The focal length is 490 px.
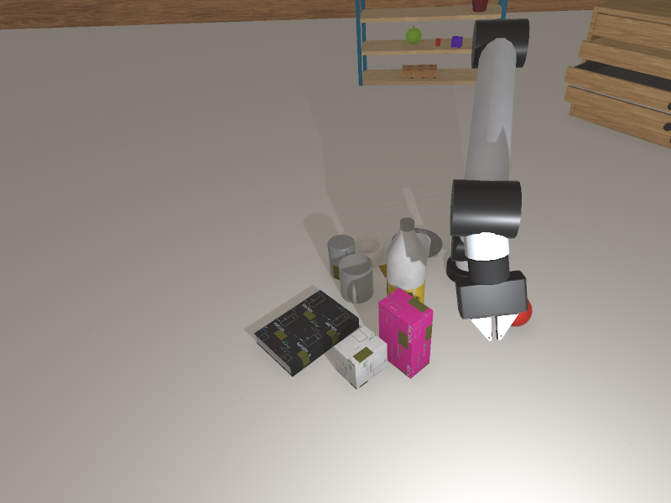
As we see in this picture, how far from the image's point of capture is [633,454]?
924mm

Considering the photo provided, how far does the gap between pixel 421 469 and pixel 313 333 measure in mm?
393

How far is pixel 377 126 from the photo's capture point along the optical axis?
212.5 cm

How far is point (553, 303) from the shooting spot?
1241 millimetres

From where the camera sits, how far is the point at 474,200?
690mm

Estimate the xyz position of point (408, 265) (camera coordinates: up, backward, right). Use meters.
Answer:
(-0.030, -1.048, 0.157)

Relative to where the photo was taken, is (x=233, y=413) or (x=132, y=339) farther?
(x=132, y=339)

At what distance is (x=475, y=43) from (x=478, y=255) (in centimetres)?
42.8

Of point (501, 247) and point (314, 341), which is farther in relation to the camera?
point (314, 341)

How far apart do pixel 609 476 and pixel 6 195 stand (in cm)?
211.5

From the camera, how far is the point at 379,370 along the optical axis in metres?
1.10

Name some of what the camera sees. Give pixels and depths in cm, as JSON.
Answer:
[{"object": "mug", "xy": [356, 284], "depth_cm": 122.6}, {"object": "book", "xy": [306, 332], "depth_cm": 117.9}, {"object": "box", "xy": [361, 356], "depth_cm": 104.6}]

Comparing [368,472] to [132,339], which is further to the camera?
[132,339]

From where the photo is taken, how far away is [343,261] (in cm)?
129.2

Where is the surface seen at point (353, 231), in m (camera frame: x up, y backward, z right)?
(0.062, -1.539, 0.057)

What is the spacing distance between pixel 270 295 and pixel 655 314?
965mm

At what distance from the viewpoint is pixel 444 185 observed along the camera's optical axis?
171.1cm

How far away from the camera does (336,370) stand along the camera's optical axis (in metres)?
1.12
